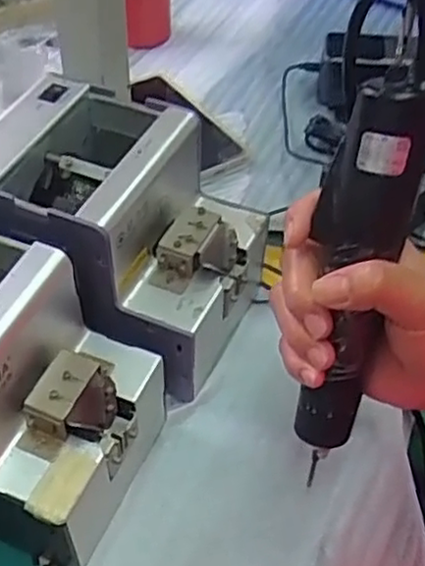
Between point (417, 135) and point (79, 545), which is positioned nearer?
point (417, 135)

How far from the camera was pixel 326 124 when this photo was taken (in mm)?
689

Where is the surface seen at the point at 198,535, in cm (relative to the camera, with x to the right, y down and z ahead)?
(-0.8, 15.9, 42.1)

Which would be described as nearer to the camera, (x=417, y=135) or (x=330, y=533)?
(x=417, y=135)

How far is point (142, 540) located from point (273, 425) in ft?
0.388

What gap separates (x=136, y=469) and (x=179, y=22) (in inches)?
23.29

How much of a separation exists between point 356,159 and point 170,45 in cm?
54.9

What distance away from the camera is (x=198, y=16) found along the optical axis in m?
0.856

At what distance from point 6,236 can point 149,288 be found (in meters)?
0.100

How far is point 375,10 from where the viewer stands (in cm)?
85.4

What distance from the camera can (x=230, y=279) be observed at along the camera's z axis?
1.548 ft

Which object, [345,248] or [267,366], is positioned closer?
[345,248]

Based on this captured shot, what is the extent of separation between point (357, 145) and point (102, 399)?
19.0 cm

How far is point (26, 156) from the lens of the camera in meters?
0.450

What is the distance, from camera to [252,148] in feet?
2.253

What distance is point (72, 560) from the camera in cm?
40.1

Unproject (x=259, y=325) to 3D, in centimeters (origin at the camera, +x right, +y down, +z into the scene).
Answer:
(3.4, 3.2, 52.1)

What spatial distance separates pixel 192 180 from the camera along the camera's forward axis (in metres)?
0.500

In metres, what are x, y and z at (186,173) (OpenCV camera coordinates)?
(-0.018, -0.073, 0.488)

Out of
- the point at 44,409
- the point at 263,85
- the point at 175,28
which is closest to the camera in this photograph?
the point at 44,409

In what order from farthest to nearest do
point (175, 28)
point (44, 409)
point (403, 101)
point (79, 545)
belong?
point (175, 28) → point (79, 545) → point (44, 409) → point (403, 101)

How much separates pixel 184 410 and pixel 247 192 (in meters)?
0.230

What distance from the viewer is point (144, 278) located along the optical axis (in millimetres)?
460
